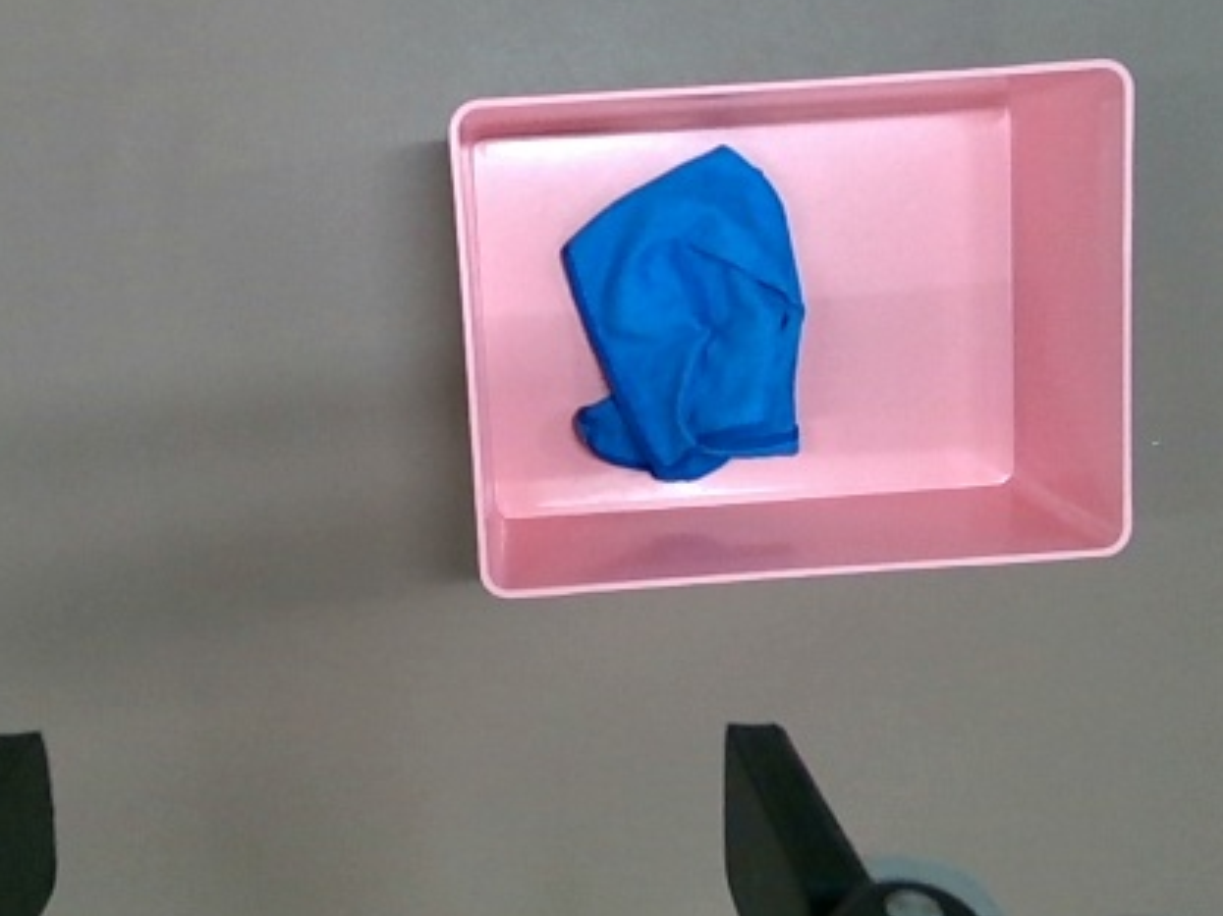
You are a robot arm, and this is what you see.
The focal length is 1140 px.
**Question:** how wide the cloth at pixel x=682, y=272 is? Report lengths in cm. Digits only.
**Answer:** 11.7

